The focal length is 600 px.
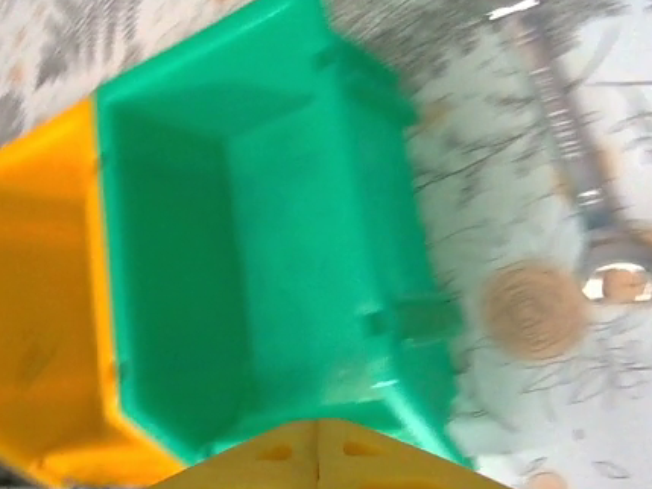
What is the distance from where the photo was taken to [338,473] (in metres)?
0.07

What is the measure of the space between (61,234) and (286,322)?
0.16 m

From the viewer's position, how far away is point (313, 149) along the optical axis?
28.5 cm

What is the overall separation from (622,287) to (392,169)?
0.307 feet

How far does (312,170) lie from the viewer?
28.4 cm

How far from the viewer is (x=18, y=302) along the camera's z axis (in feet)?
1.06

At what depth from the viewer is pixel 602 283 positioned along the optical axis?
21.8 cm

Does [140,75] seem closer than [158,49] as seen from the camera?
Yes

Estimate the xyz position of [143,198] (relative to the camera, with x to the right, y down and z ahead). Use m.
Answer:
(-0.079, -0.020, 0.255)

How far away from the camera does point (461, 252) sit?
0.25 metres

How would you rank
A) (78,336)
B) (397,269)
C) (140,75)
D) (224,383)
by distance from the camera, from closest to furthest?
(397,269)
(140,75)
(224,383)
(78,336)

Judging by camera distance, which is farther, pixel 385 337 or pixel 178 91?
pixel 178 91

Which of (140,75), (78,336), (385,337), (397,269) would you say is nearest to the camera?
(385,337)

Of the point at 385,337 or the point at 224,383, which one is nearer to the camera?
the point at 385,337

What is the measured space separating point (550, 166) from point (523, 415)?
0.316 ft

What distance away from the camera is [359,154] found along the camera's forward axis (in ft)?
0.64

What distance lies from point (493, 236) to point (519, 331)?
39 mm

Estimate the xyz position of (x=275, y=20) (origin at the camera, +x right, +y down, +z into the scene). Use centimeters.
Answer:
(-1.8, -8.2, 21.4)

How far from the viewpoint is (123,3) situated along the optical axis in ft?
1.23

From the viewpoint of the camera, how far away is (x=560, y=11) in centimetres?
23.2

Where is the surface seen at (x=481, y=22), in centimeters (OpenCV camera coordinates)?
(6.6, -9.4, 24.9)

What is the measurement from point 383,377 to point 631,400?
97 mm

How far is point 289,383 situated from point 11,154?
7.28 inches
